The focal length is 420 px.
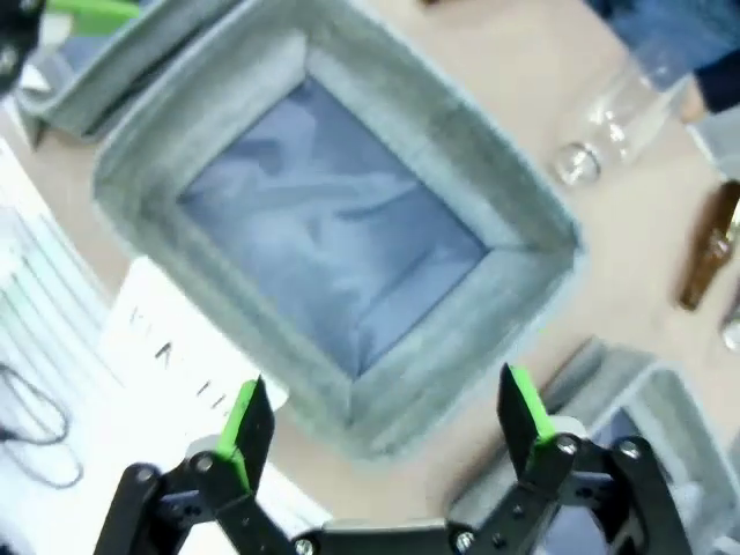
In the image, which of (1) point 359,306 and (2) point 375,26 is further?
(1) point 359,306

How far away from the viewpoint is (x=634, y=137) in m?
0.382

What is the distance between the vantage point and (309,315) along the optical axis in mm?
325

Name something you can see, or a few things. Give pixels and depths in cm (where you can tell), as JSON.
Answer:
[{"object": "basket", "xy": [630, 375], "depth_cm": 26.9}, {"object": "large clear plastic bottle", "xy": [613, 116]}, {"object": "PLASTIC bin", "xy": [486, 290], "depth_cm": 32.8}]

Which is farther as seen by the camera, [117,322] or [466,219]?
[466,219]

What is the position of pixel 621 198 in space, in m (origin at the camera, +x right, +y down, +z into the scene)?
(0.260, -0.089, 0.377)

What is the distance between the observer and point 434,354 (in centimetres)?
32.1

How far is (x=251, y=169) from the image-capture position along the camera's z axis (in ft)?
1.049

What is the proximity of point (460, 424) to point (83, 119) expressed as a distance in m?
0.408

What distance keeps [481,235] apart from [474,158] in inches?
2.84

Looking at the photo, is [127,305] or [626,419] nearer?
[127,305]

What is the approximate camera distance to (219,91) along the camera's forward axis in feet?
0.935

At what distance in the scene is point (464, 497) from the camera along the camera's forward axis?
31.9 cm

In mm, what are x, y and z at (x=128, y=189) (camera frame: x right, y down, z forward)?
(-183, -72, 278)

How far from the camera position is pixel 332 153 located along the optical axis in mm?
329

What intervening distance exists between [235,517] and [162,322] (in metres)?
0.196

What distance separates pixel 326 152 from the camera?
0.328 metres

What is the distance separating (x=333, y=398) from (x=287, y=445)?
5.9cm
